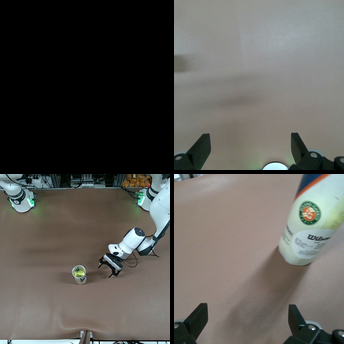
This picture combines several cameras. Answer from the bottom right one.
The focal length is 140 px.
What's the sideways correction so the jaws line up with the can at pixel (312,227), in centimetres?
8.2 cm right, approximately.
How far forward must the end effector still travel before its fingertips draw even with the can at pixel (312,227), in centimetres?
2.0 cm.
